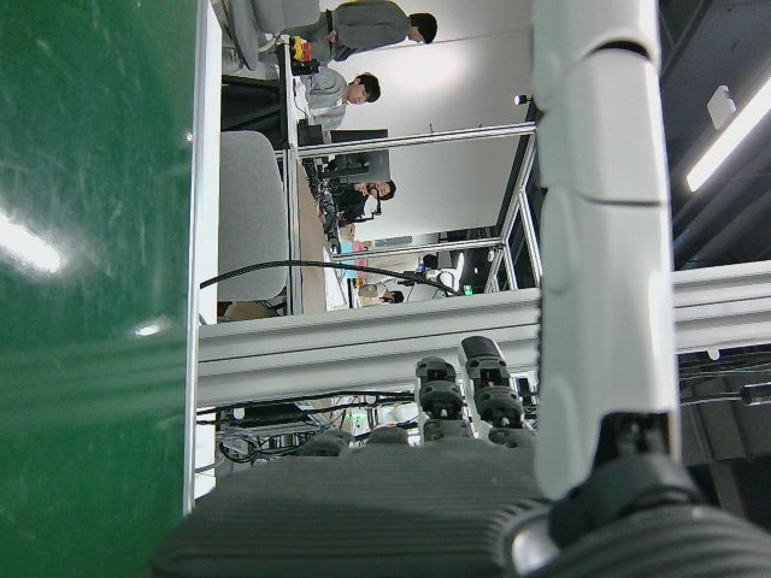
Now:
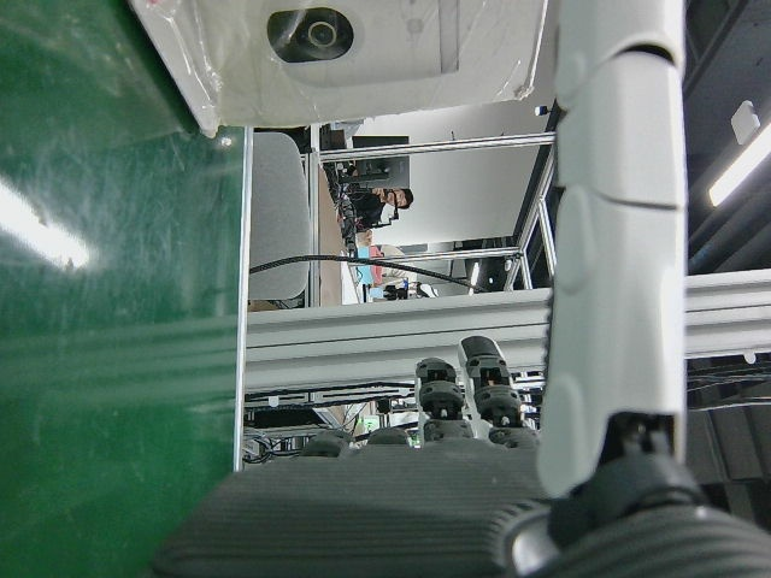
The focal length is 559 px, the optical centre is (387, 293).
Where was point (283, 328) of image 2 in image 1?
[247, 339]
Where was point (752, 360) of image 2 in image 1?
[716, 356]
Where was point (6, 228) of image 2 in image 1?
out of view
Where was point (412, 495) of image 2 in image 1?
on the gripper
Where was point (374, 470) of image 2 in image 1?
on the gripper
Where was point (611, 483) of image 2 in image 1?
on the gripper
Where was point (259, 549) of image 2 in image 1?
on the gripper
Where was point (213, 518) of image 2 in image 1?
on the gripper
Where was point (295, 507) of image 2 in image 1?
on the gripper
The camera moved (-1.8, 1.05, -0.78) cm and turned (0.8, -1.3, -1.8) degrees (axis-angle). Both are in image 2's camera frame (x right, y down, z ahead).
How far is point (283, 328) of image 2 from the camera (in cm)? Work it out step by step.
In image 1: (247, 339)
Lens distortion: small
With the camera's turn undone = (247, 339) rotated by (-0.8, 1.3, 1.8) degrees = (259, 342)
Shift in x = 259 − 283 = -24 px
Pixels from centre = 259 − 387 = -128 px
Depth = (focal length × move right − pixels from centre × move ahead) / shift = (559 × (-1.8) − (-128) × (-0.78)) / (-24) = (-1006.2 − 99.84) / (-24) = -1106.04 / (-24) = 46.1 cm
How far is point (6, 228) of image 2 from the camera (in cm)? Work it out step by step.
In image 1: out of view, so can't triangulate
Depth ≈ 13.3 cm
